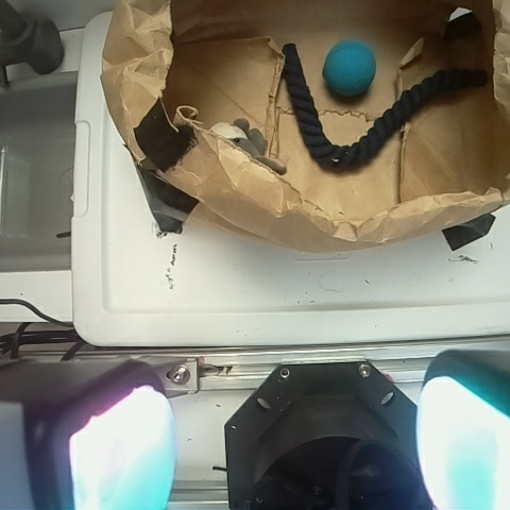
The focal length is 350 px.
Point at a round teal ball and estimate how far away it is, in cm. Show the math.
Location: (351, 61)
Opposite edges: (323, 68), (375, 68)
Apparent size = 375 − 323 = 52 px
True size ≈ 4.0 cm
Depth = focal length × true size / apparent size = 350 × 4.0 / 52 = 26.9 cm
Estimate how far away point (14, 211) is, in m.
0.350
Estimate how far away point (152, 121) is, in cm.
16.6
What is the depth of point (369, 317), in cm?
27.8
